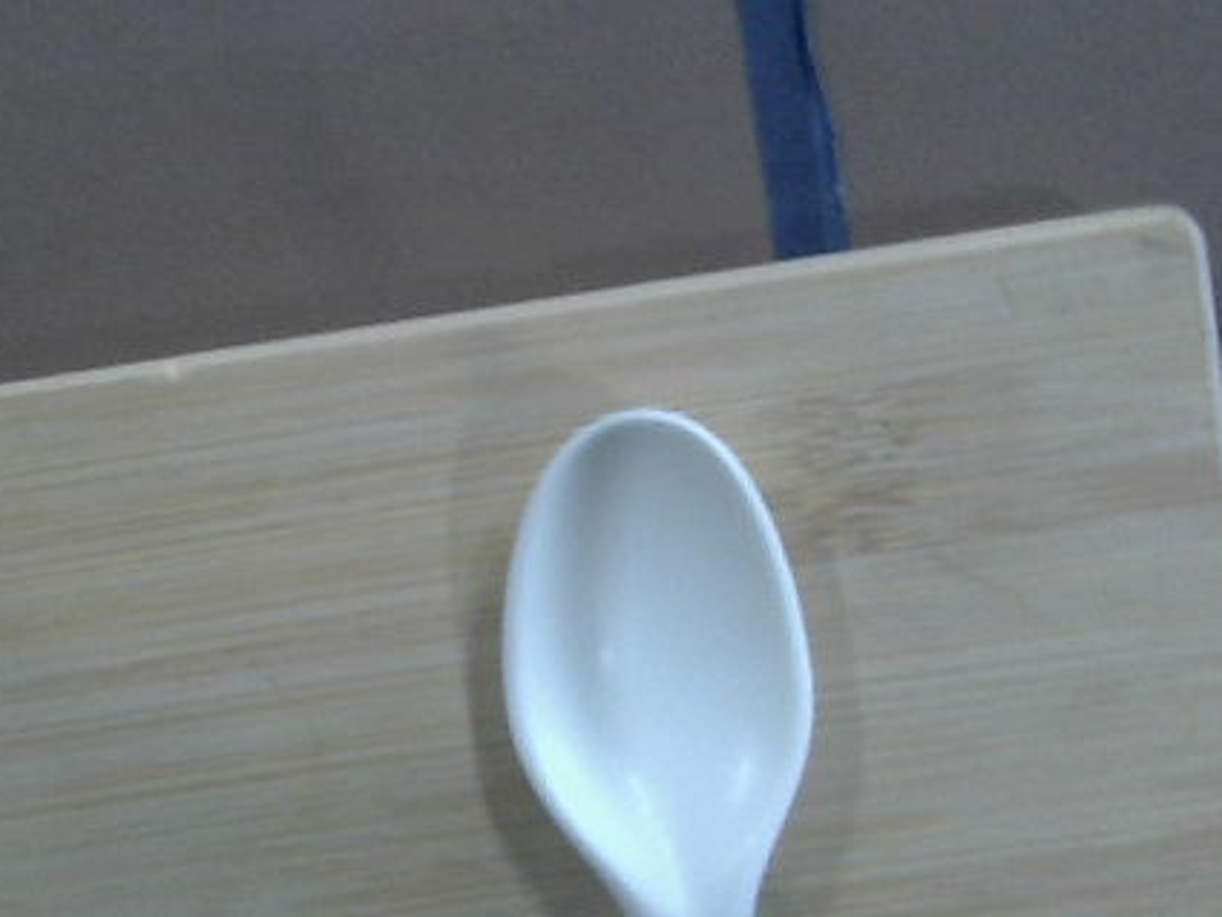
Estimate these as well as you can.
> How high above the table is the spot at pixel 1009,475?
1.6 cm
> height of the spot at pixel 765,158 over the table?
0.0 cm
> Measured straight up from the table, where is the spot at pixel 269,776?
1.7 cm
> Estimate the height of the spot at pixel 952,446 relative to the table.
1.6 cm
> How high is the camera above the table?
17.2 cm
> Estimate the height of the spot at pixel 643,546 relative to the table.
2.5 cm
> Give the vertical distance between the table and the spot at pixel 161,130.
0.0 cm
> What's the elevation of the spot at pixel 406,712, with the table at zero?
1.7 cm
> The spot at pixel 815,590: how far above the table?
1.7 cm
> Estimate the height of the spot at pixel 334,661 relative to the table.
1.7 cm
